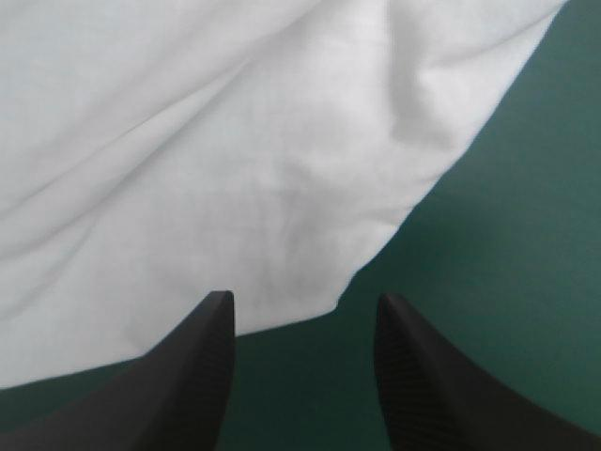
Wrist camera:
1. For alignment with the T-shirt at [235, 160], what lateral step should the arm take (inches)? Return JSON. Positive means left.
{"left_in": 1.0}
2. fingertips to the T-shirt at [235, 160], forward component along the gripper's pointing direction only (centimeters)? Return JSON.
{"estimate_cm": 5.6}
